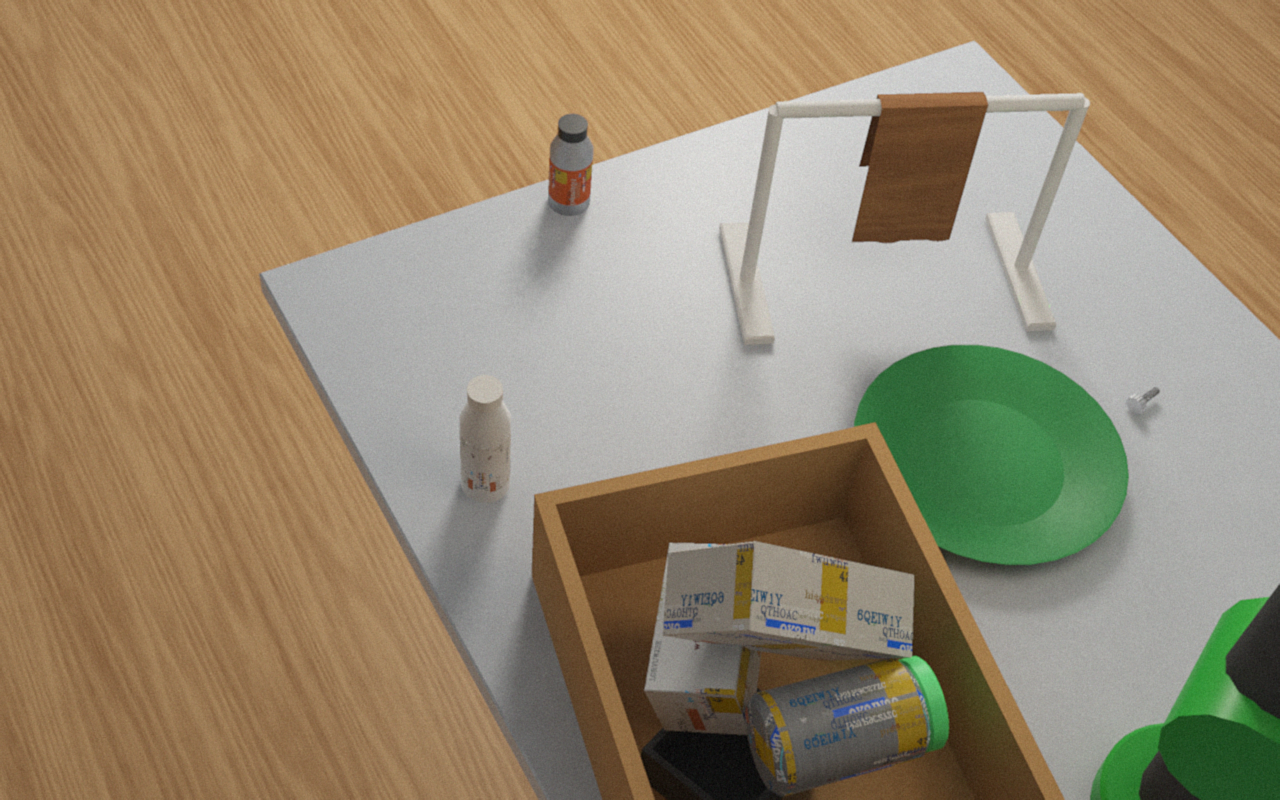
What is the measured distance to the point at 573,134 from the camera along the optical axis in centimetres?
158.9

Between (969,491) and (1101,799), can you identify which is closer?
(1101,799)

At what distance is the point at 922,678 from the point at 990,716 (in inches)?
3.00

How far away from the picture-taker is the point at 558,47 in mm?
2912

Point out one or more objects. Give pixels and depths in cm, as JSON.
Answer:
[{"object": "plate", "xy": [999, 452], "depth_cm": 150.4}]

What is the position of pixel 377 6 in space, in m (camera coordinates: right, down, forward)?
(-0.482, -0.723, 2.949)

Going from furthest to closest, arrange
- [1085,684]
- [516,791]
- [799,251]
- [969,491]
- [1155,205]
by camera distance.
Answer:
1. [1155,205]
2. [516,791]
3. [799,251]
4. [969,491]
5. [1085,684]

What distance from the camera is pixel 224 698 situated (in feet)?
6.72

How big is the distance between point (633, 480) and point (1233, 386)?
2.149 feet

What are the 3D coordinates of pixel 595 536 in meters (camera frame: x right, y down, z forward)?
(-0.037, 0.114, 1.344)

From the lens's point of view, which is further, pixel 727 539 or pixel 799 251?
pixel 799 251

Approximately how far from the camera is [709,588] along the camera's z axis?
1145 mm

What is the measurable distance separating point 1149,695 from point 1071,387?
1.047 ft

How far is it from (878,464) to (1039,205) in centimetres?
39.2

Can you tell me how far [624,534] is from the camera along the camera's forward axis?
4.446 ft

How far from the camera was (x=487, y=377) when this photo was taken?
135.0 centimetres

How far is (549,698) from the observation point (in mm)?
1313

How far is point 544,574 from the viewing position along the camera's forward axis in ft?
4.33
